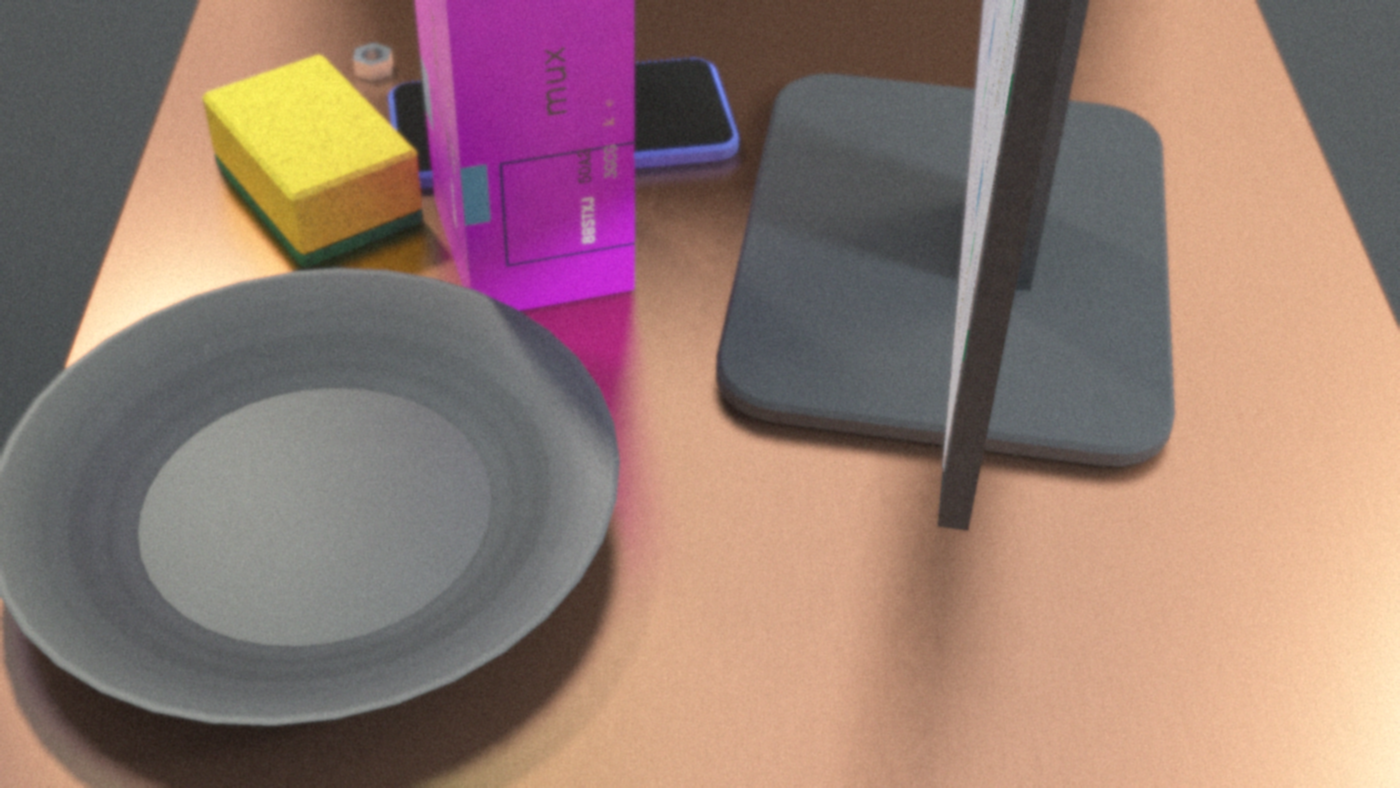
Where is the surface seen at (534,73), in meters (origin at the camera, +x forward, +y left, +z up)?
(0.617, 0.058, 0.112)

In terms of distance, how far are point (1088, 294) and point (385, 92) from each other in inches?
12.83

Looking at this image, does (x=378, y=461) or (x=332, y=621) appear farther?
(x=378, y=461)

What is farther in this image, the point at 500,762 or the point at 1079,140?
the point at 1079,140

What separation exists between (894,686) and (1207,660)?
104mm

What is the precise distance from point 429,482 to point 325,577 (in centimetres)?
5.3

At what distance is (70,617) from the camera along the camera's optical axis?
55.4cm

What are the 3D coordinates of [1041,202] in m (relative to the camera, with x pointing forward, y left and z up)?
(0.661, -0.128, 0.072)

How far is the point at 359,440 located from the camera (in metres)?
0.63

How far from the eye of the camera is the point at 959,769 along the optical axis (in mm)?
542

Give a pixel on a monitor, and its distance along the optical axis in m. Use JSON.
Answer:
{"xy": [890, 260], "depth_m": 0.702}

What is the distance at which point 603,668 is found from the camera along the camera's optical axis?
0.57 metres

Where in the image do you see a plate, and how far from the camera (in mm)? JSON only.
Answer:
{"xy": [304, 496], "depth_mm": 612}

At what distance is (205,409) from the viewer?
2.094 feet

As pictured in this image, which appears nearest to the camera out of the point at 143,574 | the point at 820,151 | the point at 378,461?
the point at 143,574

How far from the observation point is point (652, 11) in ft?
2.79

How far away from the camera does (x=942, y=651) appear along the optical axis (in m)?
0.57

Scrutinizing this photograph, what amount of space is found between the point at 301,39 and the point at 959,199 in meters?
0.32

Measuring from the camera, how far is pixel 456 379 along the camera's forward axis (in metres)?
0.65
